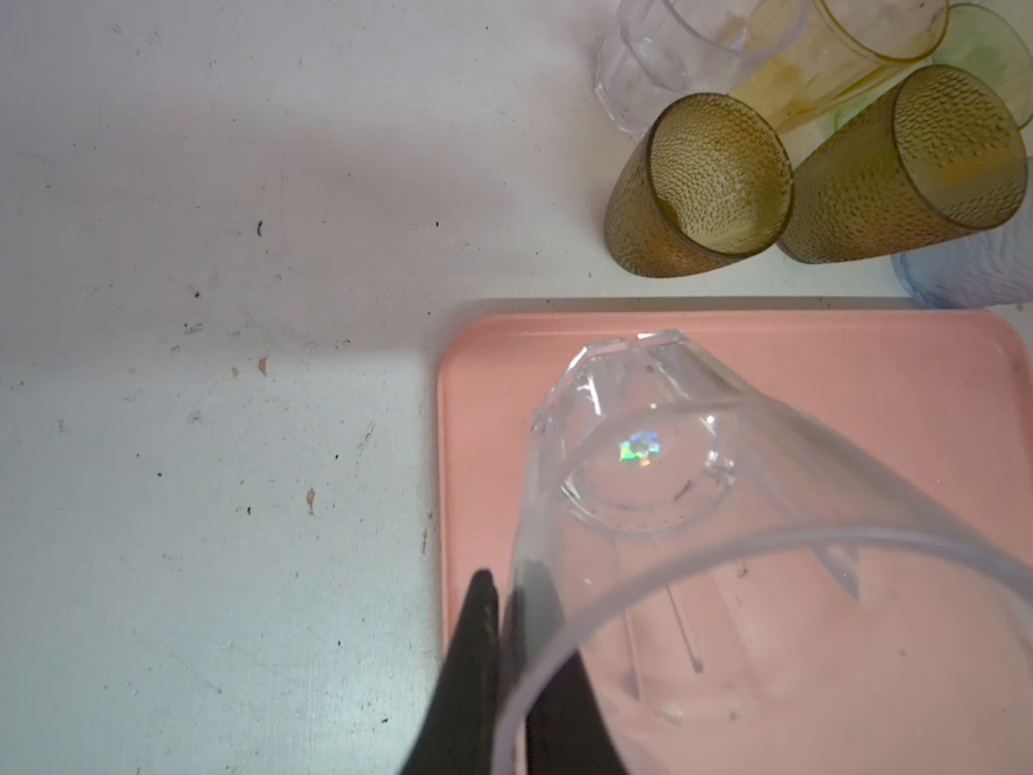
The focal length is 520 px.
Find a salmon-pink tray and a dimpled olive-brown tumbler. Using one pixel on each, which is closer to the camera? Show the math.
Salmon-pink tray: at (915, 381), depth ≈ 32.1 cm
Dimpled olive-brown tumbler: at (895, 186), depth ≈ 24.0 cm
Depths: 24.0 < 32.1
Closer: dimpled olive-brown tumbler
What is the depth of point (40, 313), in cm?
23.0
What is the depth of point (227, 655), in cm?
22.1
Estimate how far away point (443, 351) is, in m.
0.265
